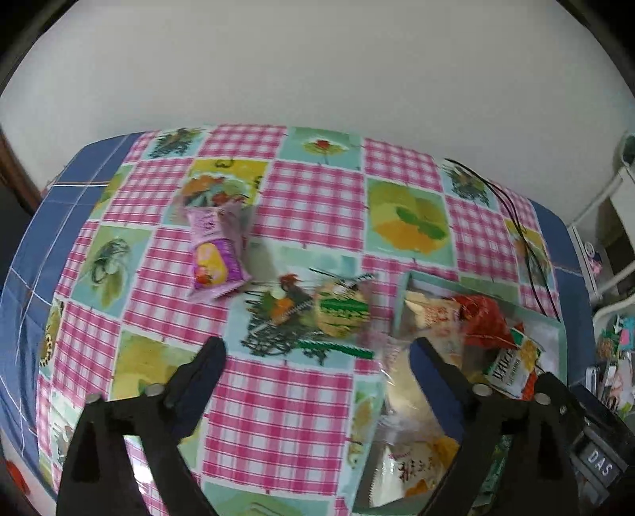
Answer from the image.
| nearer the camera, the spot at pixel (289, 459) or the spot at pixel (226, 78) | The spot at pixel (289, 459) |
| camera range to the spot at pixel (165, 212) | 25.8 centimetres |
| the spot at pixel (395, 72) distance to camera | 25.0 centimetres |
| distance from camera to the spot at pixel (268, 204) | 27.1 centimetres |
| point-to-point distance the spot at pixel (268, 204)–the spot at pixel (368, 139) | 20.6 centimetres |
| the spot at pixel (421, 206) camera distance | 29.1 centimetres |
